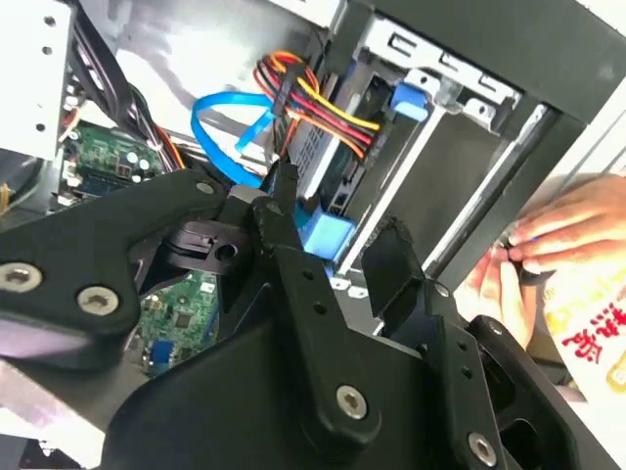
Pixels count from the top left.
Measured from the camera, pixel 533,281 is 43.6 cm away.
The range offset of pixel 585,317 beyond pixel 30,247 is 55.8 cm.
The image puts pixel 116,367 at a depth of 6.4 cm.
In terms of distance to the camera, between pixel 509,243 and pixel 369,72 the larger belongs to pixel 509,243.
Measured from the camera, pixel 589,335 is 61.4 cm away.
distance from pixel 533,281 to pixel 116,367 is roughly 46.9 cm
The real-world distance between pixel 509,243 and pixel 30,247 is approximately 46.3 cm.
